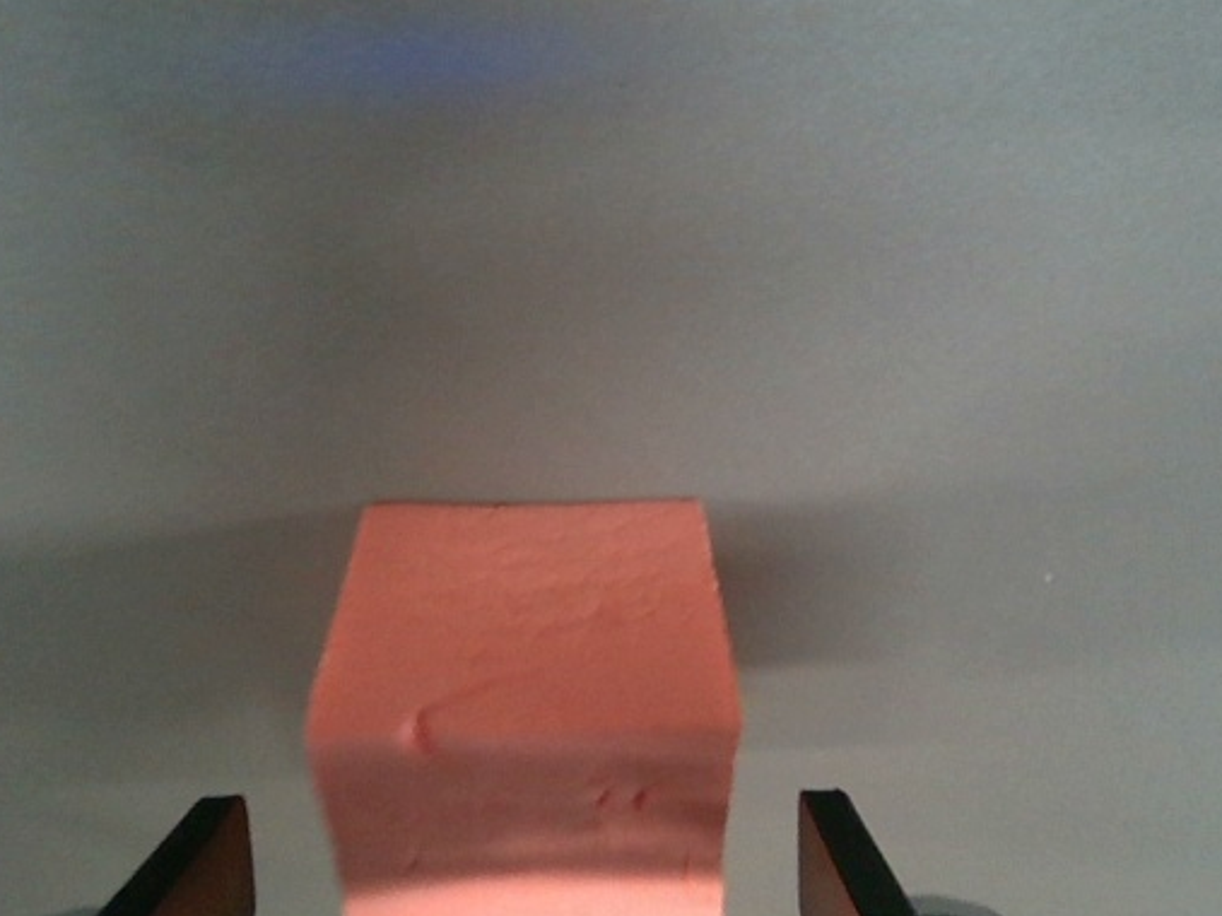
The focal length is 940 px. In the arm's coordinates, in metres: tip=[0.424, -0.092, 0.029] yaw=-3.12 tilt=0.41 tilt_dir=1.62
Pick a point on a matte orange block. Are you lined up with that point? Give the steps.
Matte orange block: pixel (533, 741)
Where the gripper would land: (527, 818)
Gap right in the image ≈ 0.003 m
Gap up in the image ≈ 0.036 m
Image right, in the arm's axes = (cos(yaw), sin(yaw)) = (cos(-3.12), sin(-3.12)) = (-1.000, -0.022)
Image up, in the arm's axes = (-sin(yaw), cos(yaw)) = (0.022, -1.000)
Move = gap right × image right + gap up × image up = 0.003 × (-1.000, -0.022) + 0.036 × (0.022, -1.000) = (-0.002, -0.036) m
Target = tip + move = (0.424, -0.092) + (-0.002, -0.036) = (0.422, -0.128) m
Length of the move = √((-0.002)² + (-0.036)²) = 0.036 m
Lined up (within 0.02 m)? 0.036 ≥ 0.02, so no
